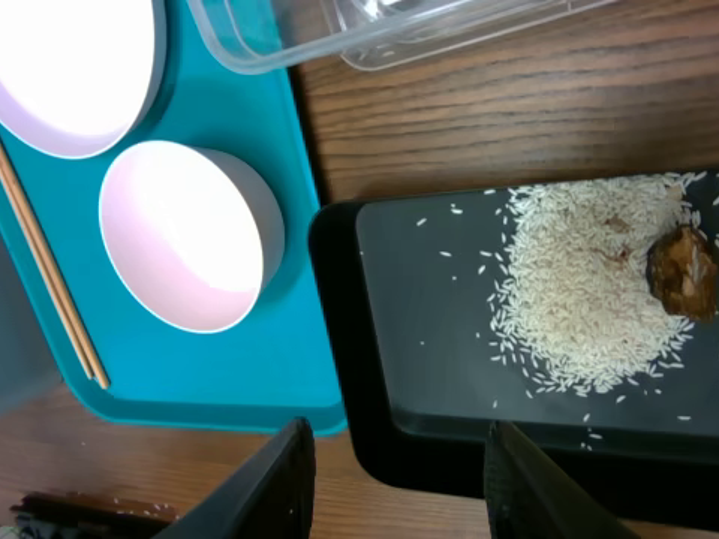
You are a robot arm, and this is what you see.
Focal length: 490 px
gripper advance needed to reach the small brown food scrap @ (682, 268):
0.133 metres.
the small brown food scrap @ (682, 268) L/R of the fingertips:
Right.
